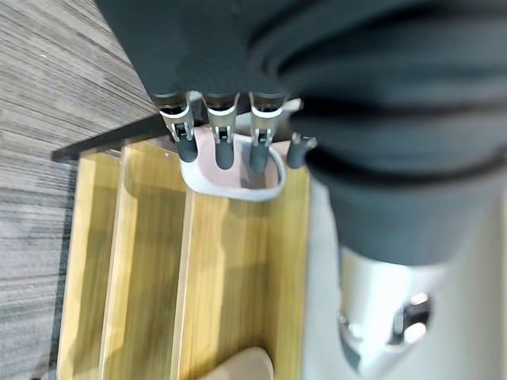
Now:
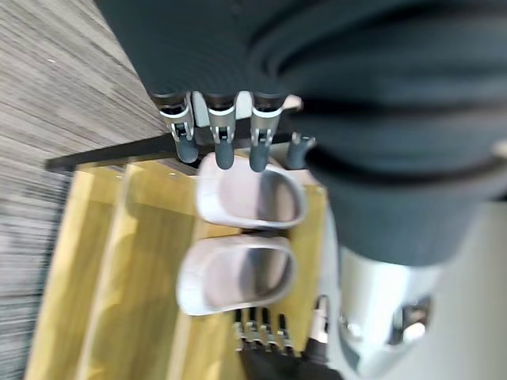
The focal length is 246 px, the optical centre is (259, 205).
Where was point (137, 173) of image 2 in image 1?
[133, 155]
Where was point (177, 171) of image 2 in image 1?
[170, 151]
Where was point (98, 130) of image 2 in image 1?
[95, 119]
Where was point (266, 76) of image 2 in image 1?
on the gripper
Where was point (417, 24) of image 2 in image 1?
on the gripper
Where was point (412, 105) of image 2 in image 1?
on the gripper
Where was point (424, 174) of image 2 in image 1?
on the gripper
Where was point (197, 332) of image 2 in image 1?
[196, 288]
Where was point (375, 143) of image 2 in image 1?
on the gripper
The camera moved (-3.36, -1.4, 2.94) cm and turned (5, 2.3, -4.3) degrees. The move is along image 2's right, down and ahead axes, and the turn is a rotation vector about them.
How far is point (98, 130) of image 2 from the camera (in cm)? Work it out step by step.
Match in image 1: (95, 119)
Lens distortion: small
Corrected for the turn = (95, 119) rotated by (-5, -2.3, 4.3) degrees = (92, 128)
Shift in x = 92 - 98 = -6 px, too small to triangulate
Estimated depth ≈ 56.0 cm
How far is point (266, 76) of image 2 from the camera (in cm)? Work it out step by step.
Match in image 1: it moves with the camera, so can't triangulate
Estimated depth ≈ 7.0 cm
